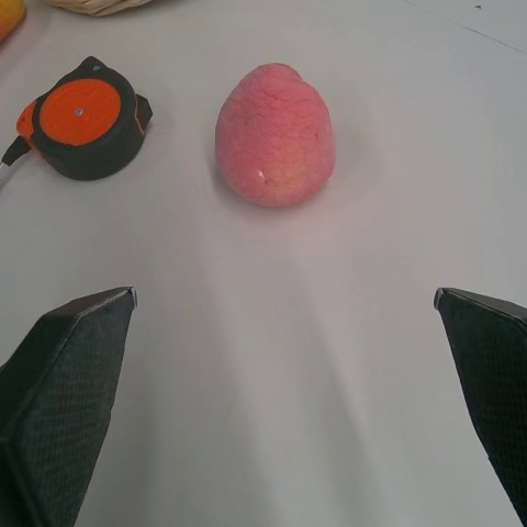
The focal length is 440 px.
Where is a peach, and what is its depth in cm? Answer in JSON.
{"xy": [276, 147], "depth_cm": 19.7}
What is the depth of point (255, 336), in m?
0.199
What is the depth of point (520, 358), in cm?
7.1
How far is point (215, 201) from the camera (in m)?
0.234
